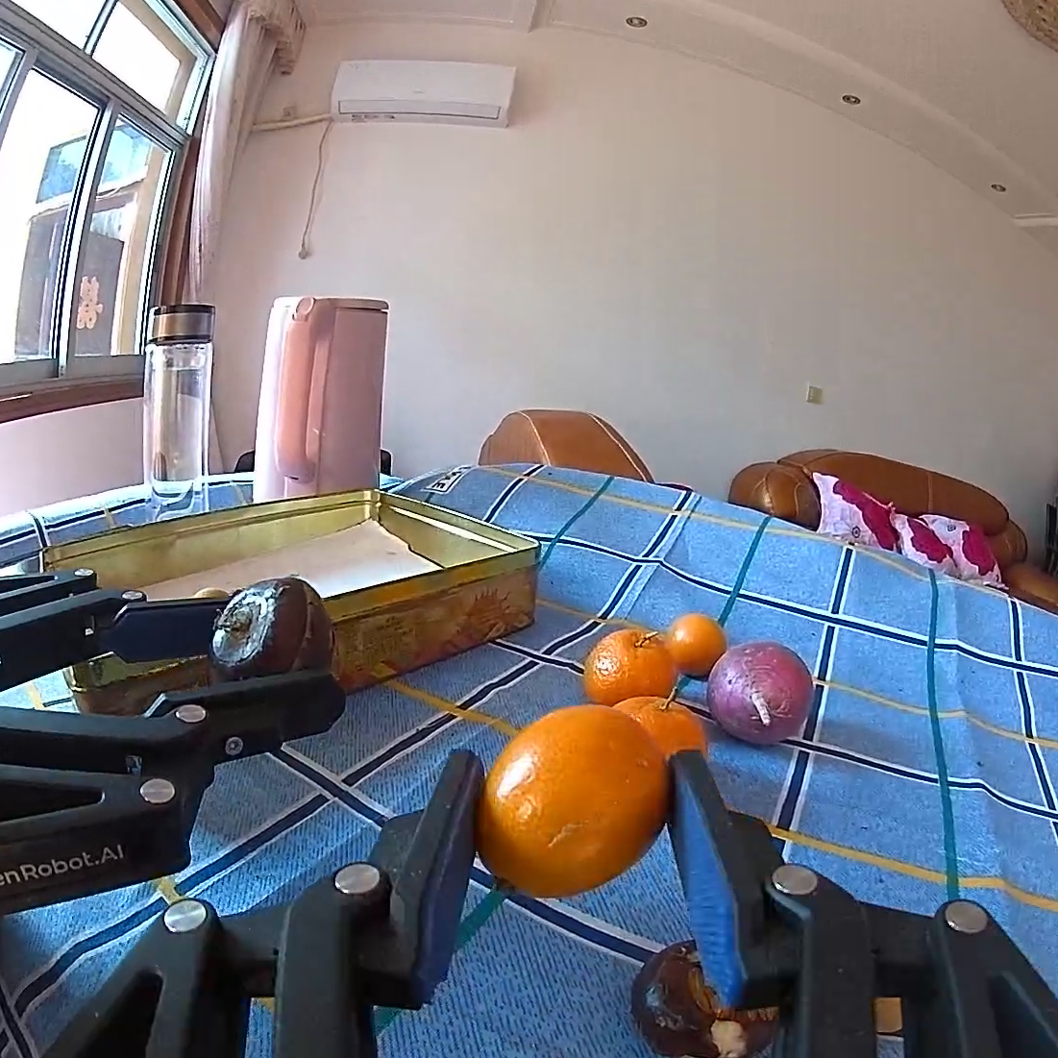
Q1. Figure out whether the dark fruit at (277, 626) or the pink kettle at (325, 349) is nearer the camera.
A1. dark fruit

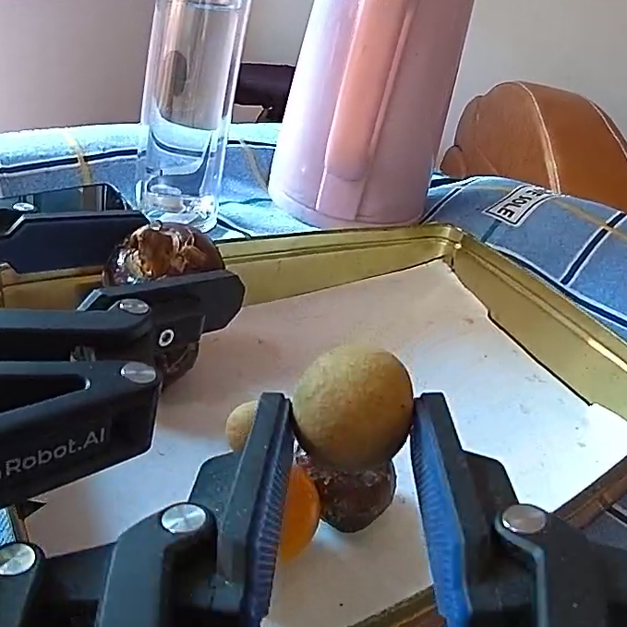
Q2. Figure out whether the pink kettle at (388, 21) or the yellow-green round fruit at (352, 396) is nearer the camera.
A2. yellow-green round fruit

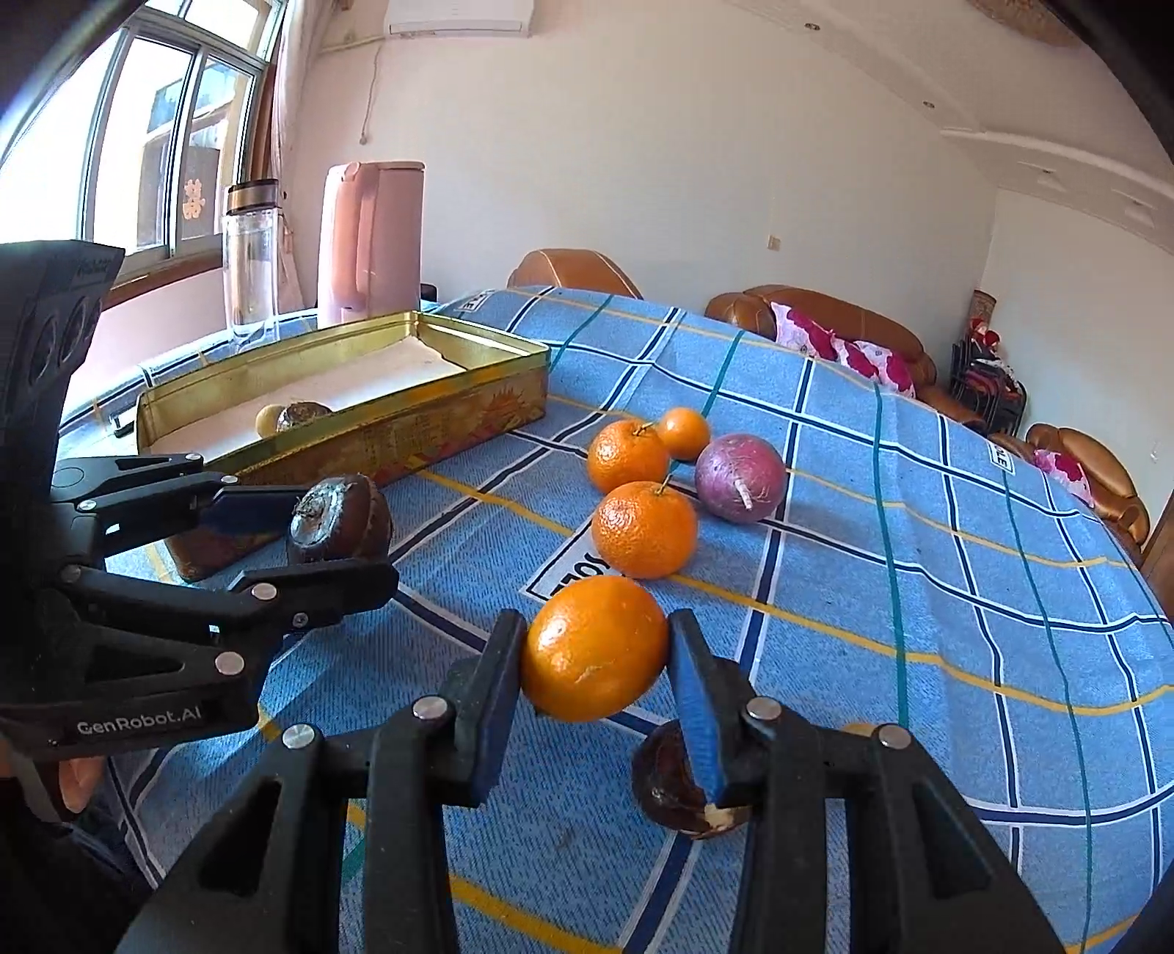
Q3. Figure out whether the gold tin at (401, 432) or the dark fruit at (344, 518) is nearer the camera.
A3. dark fruit

